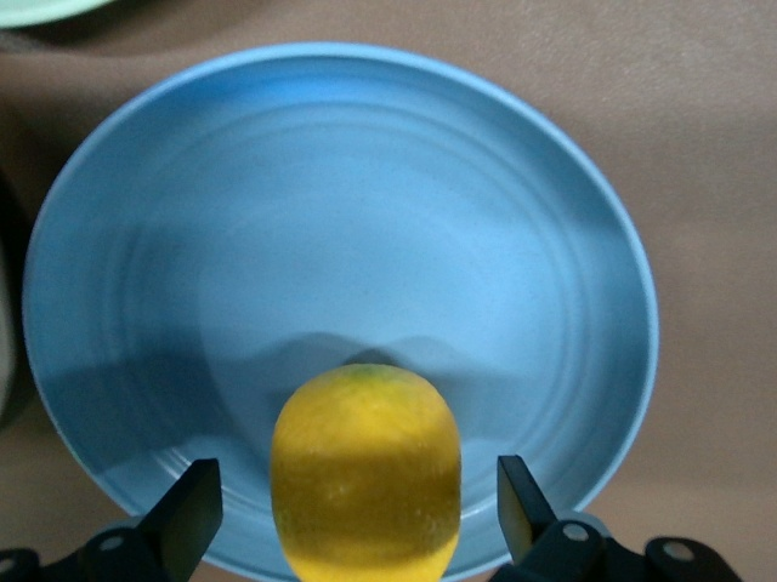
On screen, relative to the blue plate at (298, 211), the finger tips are lower.
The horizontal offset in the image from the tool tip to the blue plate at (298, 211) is 0.7 inches to the left.
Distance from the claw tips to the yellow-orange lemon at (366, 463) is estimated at 1.7 inches.
